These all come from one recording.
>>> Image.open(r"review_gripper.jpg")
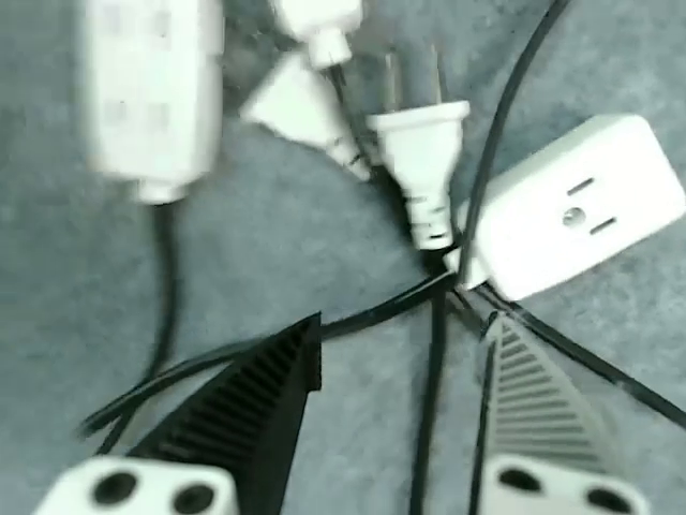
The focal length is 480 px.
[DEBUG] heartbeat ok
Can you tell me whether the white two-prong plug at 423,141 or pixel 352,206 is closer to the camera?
the white two-prong plug at 423,141
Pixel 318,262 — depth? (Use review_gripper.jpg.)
Pixel 318,262 sits about 150 mm away.
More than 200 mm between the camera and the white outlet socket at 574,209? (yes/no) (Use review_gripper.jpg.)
No
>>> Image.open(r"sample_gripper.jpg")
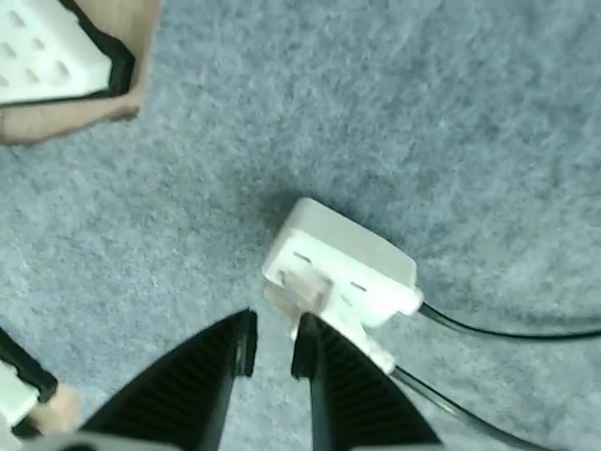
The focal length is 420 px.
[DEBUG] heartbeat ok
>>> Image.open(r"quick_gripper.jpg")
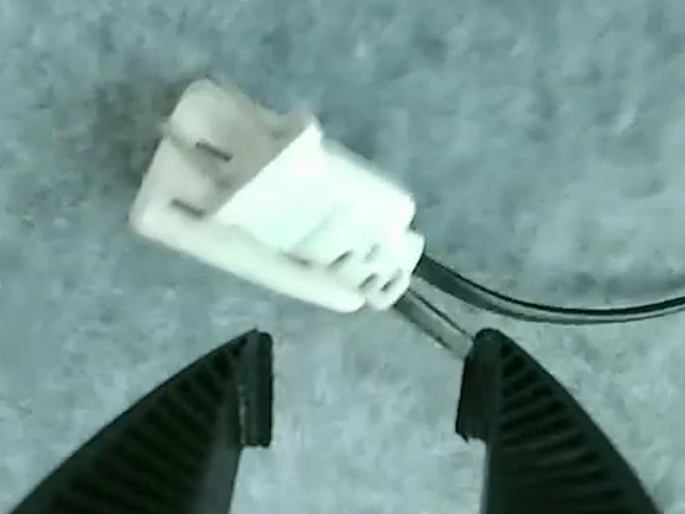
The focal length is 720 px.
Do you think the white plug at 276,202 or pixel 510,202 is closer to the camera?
Pretty sure it's the white plug at 276,202.
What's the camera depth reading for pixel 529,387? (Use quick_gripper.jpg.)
About 112 mm from the camera.
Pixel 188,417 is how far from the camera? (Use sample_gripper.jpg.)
Estimated at 81 mm.
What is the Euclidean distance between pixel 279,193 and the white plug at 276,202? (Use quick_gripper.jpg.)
About 2 mm apart.
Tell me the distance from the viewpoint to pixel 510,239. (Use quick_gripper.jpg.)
It's 166 mm away.
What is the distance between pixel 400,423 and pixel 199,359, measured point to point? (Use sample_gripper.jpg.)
roughly 45 mm
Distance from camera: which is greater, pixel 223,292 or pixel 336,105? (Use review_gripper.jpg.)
Pixel 223,292 is the farther one.
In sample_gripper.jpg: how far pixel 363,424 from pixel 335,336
Approximately 28 mm.
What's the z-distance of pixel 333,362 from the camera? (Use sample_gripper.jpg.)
It's roughly 97 mm from the lens.
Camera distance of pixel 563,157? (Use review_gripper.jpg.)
Somewhere near 118 mm.
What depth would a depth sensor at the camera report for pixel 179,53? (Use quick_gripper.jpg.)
139 mm from the camera.
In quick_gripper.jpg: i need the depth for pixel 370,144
Depth: 153 mm.
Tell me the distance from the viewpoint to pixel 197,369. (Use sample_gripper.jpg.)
That's 93 mm.
